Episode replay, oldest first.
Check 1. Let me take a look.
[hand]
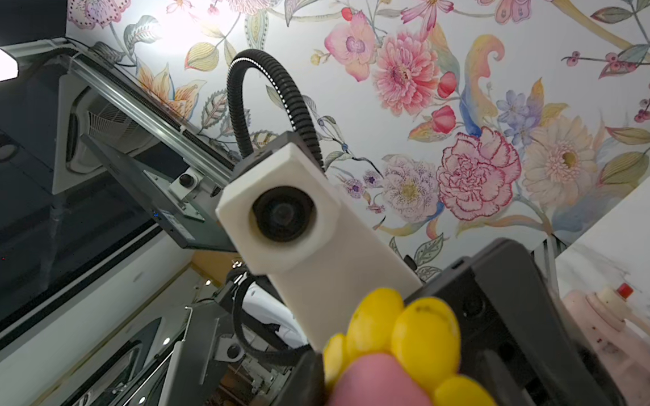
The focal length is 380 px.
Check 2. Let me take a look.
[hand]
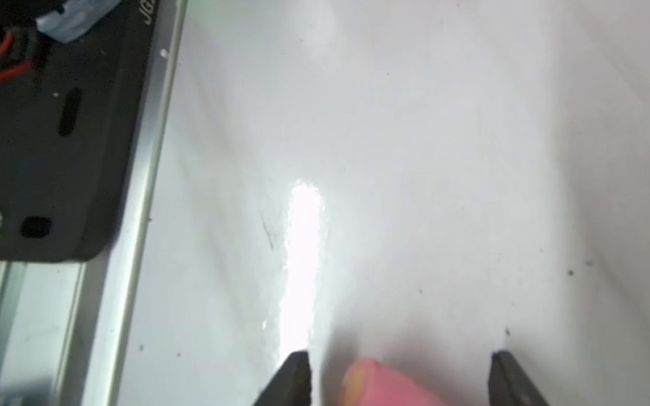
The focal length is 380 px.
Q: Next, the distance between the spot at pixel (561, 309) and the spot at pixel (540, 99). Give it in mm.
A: 57 mm.
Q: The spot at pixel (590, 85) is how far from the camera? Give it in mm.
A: 99 mm.
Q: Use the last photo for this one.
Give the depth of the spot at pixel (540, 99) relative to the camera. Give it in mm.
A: 103 mm.
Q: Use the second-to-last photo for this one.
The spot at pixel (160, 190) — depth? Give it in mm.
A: 750 mm.
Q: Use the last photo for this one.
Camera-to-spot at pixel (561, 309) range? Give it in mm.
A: 96 mm.
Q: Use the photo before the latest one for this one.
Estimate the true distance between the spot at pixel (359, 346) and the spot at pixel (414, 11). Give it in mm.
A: 517 mm.
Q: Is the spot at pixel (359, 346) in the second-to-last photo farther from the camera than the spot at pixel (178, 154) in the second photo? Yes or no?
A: No.
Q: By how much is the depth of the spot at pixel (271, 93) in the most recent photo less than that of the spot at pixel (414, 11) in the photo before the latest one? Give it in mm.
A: 374 mm.
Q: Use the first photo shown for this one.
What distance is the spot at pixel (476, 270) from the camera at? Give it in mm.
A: 130 mm.
